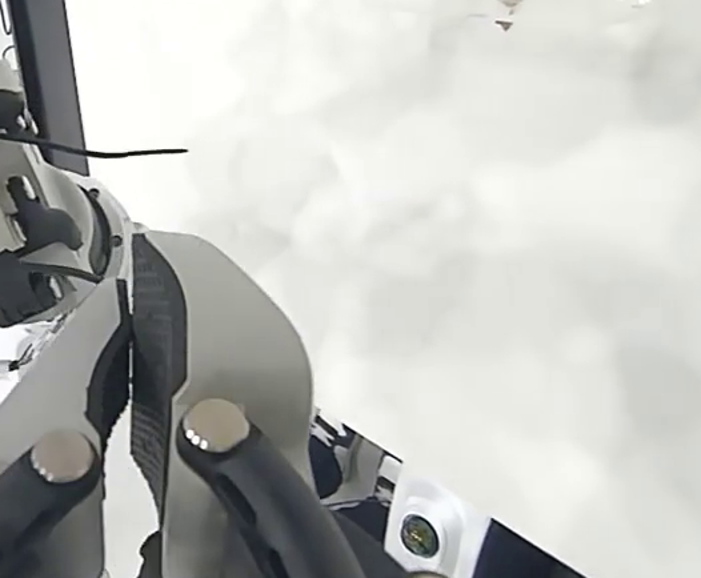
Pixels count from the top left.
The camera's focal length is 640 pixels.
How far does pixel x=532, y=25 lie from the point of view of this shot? Roughly 27 centimetres.
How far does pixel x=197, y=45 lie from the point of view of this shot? Roughly 42 centimetres.
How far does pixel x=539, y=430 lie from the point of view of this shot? Roughly 33 centimetres.
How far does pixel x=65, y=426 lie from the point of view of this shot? Roughly 9 centimetres.
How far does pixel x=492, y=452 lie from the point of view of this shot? Roughly 36 centimetres.
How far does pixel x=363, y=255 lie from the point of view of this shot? Roughly 38 centimetres.
